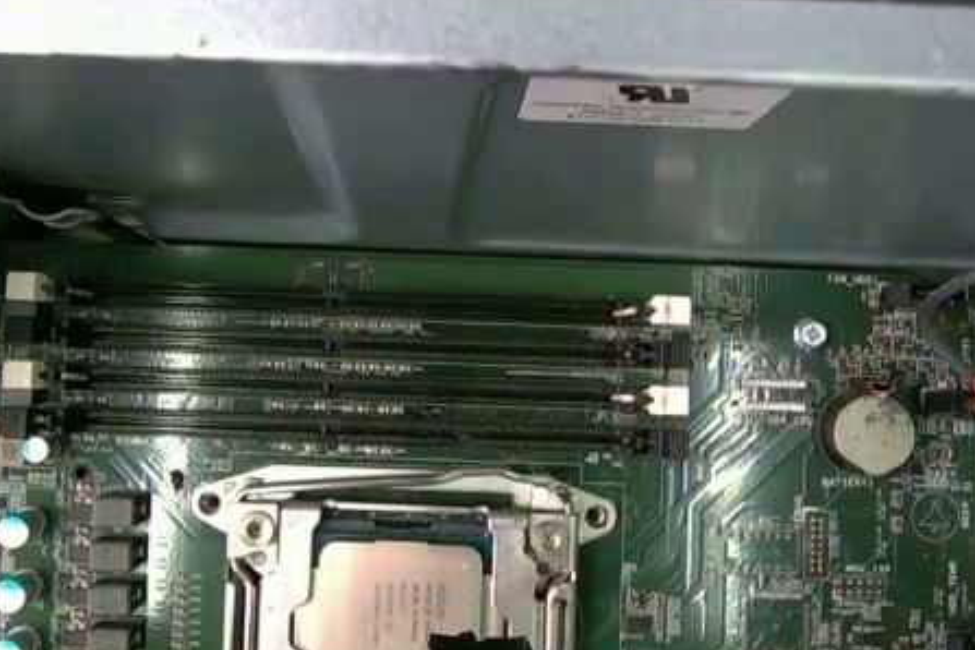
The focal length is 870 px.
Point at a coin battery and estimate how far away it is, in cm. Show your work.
Pixel: (867, 432)
Edge pixels: (820, 415), (915, 446)
Span in pixels = sqrt((915 - 820)^2 + (446 - 415)^2) = 100 px
Actual span: about 2.3 cm
Depth = focal length * actual span / span in pixels = 870 * 2.3 / 100 = 20.0 cm
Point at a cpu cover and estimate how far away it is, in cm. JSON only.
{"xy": [393, 509], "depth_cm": 20.3}
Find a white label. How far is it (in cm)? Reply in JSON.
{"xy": [655, 101], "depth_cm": 10.4}
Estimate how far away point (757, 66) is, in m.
0.065
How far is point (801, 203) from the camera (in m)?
0.154
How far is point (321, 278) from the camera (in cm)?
21.2
